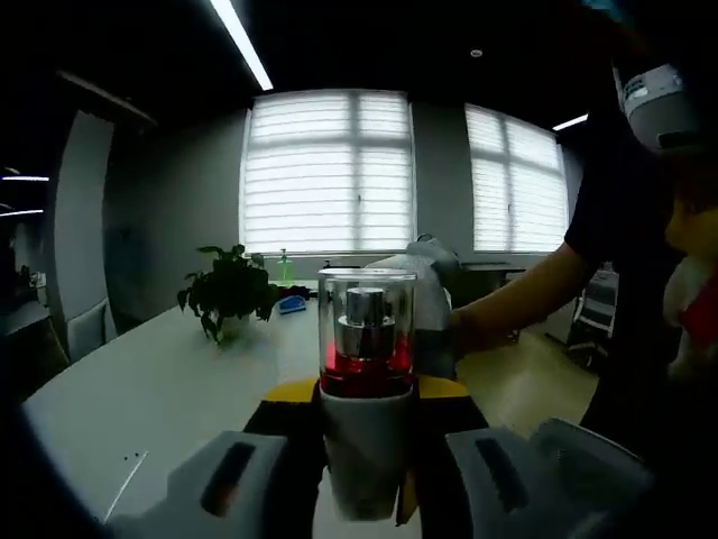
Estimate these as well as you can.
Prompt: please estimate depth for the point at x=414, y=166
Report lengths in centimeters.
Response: 223.2 cm.

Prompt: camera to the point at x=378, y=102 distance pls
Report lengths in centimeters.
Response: 213.3 cm.

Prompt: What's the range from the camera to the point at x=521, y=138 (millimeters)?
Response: 2308 mm.

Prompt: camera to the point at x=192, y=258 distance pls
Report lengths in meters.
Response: 2.107 m.

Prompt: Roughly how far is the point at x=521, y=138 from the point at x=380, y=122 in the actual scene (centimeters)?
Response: 194.5 cm.

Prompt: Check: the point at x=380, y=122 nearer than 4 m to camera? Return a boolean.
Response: True

